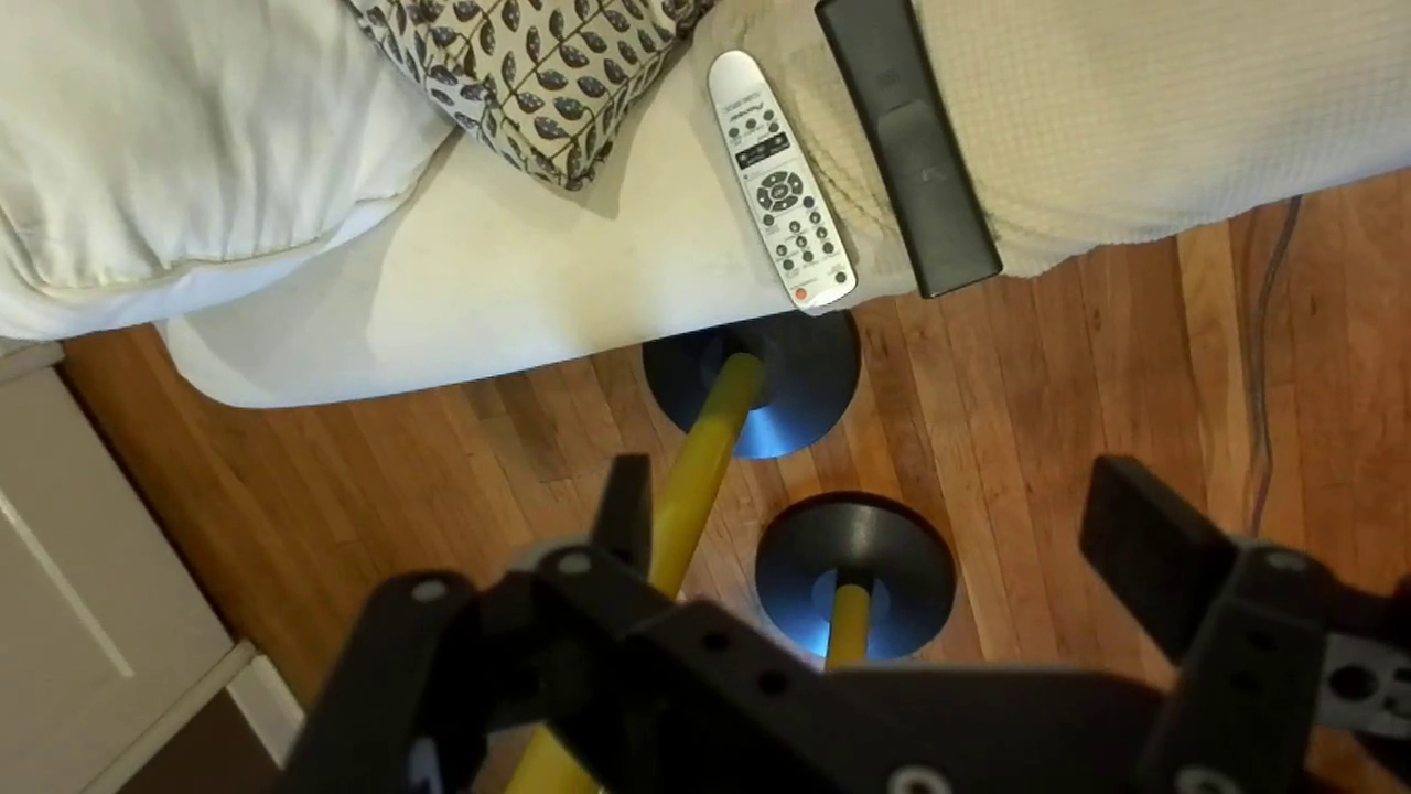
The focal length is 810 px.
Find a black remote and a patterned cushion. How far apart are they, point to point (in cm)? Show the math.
Black remote: at (904, 122), depth ≈ 48.1 cm
Patterned cushion: at (536, 67), depth ≈ 48.5 cm
Offset in the image plane ≈ 22.3 cm
Depth offset = 48.5 - 48.1 = 0.4 cm
Distance = √(offset in the image plane² + depth offset²) = √(22.3² + 0.4²) = 22.3 cm
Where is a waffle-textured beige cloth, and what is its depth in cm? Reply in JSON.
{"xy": [1153, 114], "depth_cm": 47.1}
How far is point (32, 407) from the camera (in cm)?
150.0
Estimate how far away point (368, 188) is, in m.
0.555
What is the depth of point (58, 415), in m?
1.544
